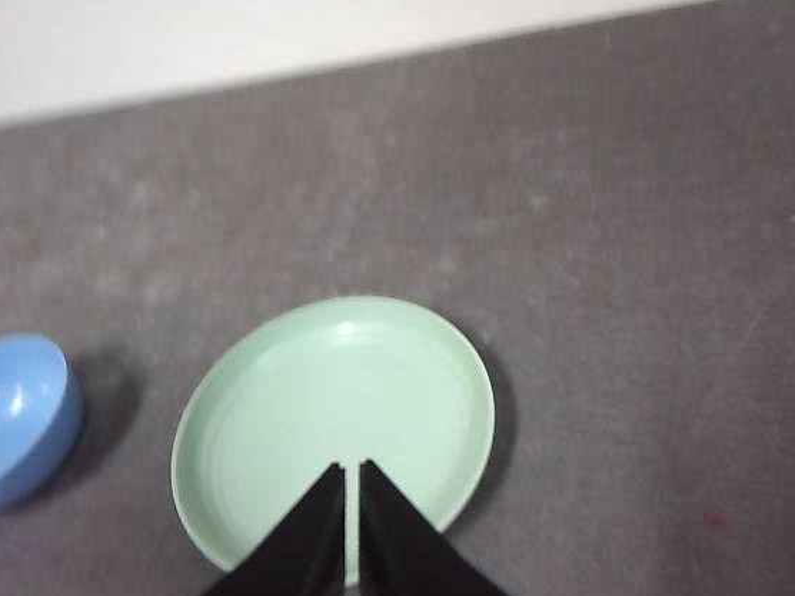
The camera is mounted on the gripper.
How far is the green plate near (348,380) displaced sideways from the gripper fingers, in mm? Roughly is fine. Say it as you would aloud.
Left by one millimetre.

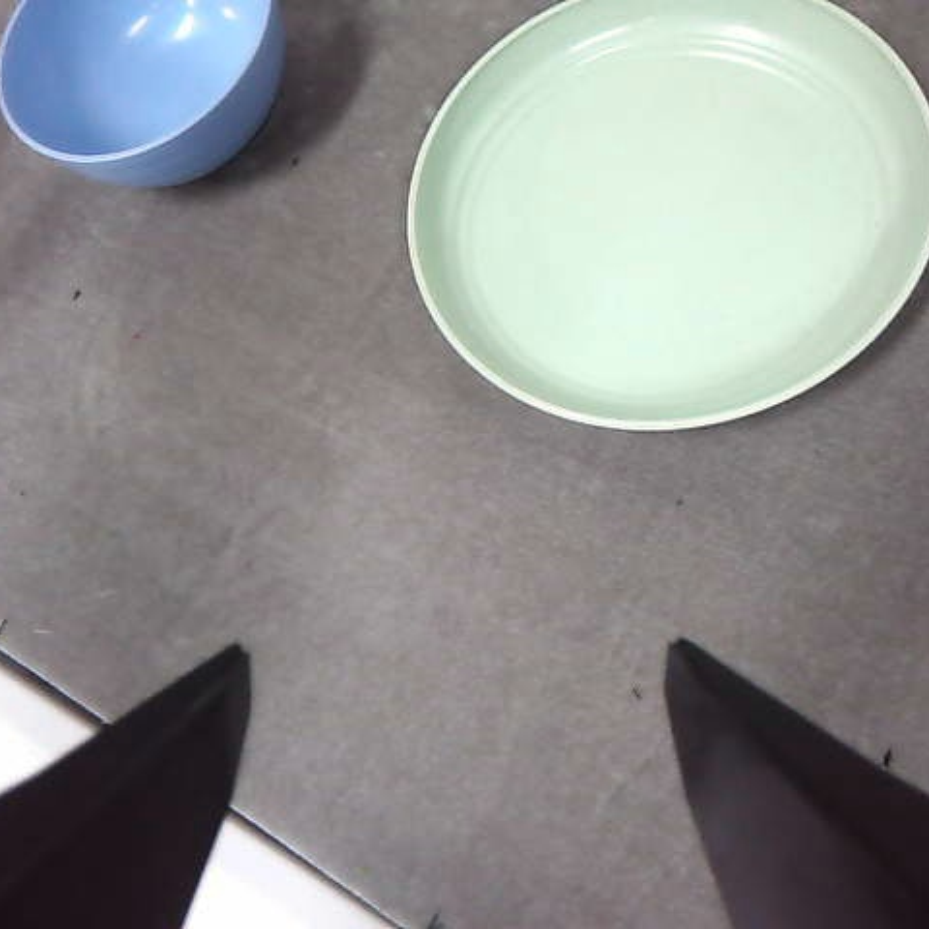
How far is the blue bowl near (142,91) displaced sideways from the gripper fingers, in mm? Roughly is fine. Say it as you would aloud.
Left by one hundred fifty-seven millimetres.

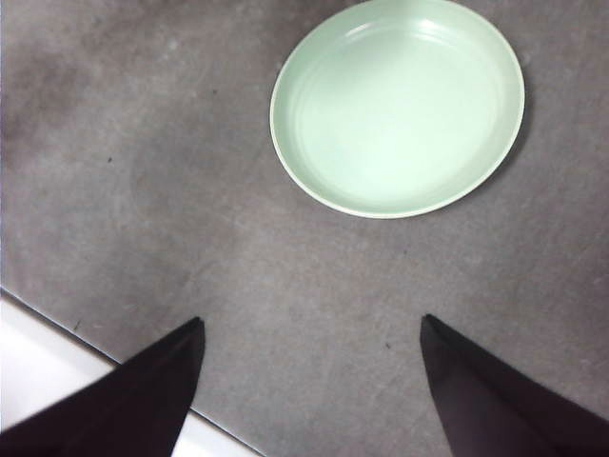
How far is the green plate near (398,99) displaced sideways from the gripper fingers, in mm? Roughly is fine. Say it as you would aloud.
Right by seventy-four millimetres.

